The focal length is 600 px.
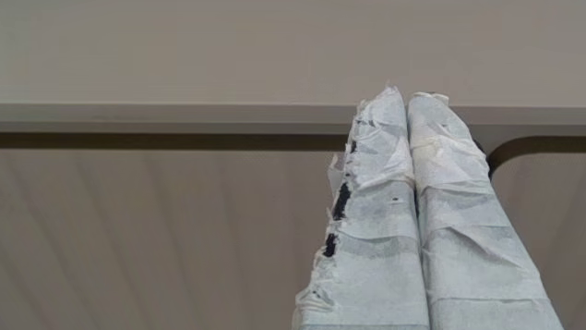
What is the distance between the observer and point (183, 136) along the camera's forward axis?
0.394m

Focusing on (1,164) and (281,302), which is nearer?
(1,164)

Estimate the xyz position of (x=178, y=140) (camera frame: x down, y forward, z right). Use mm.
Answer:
(-16, 394, -70)

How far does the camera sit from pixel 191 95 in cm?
37.4

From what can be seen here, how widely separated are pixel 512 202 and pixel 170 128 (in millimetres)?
235

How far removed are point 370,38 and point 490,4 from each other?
0.328ft

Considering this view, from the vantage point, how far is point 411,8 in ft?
1.417

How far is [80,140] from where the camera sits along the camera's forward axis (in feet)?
1.318

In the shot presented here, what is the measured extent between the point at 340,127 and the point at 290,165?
0.138 feet

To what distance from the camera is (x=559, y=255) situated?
1.487 ft

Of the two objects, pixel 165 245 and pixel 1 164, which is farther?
pixel 165 245

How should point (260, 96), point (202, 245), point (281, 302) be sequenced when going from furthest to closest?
1. point (281, 302)
2. point (202, 245)
3. point (260, 96)

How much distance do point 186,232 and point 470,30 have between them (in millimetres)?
249

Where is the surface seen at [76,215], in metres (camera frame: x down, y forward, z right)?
(0.035, 0.453, -0.152)

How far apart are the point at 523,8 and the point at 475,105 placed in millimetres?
122

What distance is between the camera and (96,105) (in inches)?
14.80

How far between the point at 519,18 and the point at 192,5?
0.235m

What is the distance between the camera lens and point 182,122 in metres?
0.376

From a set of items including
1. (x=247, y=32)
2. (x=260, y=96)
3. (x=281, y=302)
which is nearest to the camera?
(x=260, y=96)

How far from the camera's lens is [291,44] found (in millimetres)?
408

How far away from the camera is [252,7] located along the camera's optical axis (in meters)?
0.441

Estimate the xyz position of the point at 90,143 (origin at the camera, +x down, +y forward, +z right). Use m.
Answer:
(-0.014, 0.401, -0.126)
